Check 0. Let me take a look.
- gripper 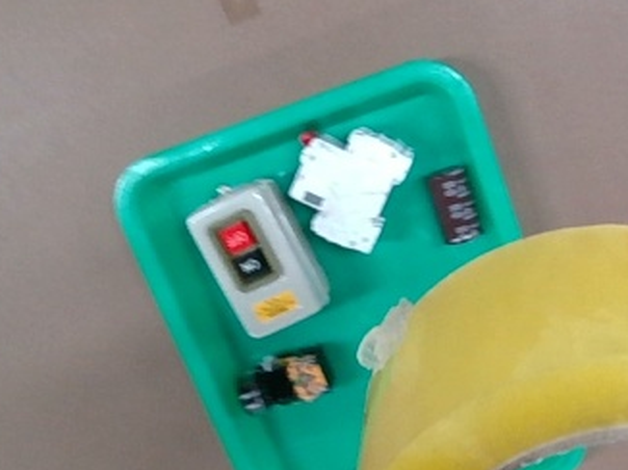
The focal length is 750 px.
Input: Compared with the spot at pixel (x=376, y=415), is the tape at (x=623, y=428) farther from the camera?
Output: No
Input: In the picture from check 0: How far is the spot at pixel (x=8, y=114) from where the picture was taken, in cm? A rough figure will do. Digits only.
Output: 58
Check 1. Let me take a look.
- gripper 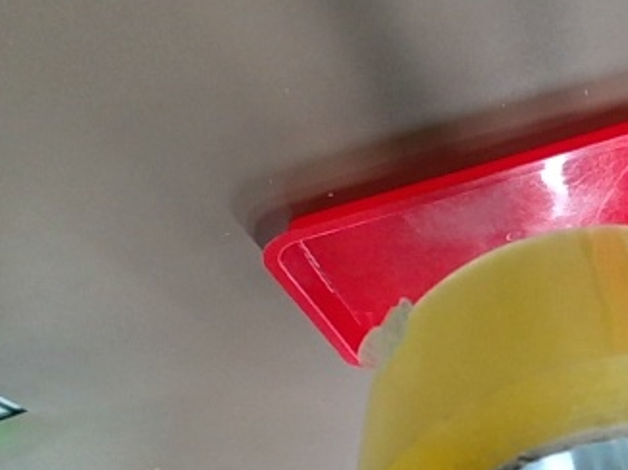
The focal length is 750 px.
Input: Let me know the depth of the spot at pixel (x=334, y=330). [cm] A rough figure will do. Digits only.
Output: 69
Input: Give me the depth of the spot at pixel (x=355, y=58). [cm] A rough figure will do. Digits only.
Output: 47
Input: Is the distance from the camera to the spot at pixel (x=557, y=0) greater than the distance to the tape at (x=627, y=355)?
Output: Yes
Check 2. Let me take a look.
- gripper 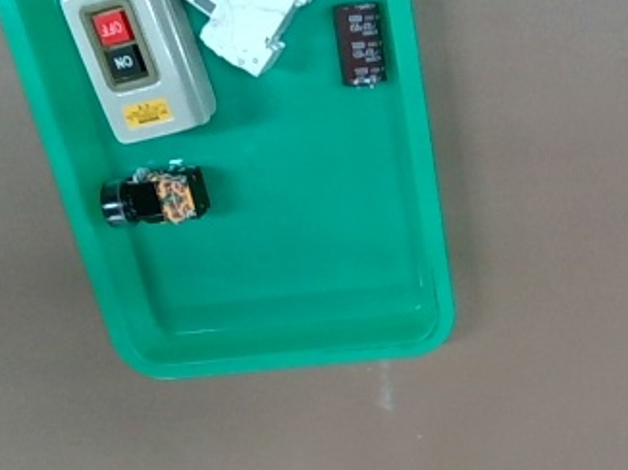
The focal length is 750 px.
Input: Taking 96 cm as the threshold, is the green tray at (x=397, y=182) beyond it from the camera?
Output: No
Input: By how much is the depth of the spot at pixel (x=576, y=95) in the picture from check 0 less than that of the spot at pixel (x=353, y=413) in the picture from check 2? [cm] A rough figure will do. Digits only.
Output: 12
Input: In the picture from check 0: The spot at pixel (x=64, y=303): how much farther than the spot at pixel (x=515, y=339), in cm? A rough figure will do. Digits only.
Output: 48
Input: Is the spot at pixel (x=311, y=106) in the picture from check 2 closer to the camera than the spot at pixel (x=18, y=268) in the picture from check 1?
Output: Yes
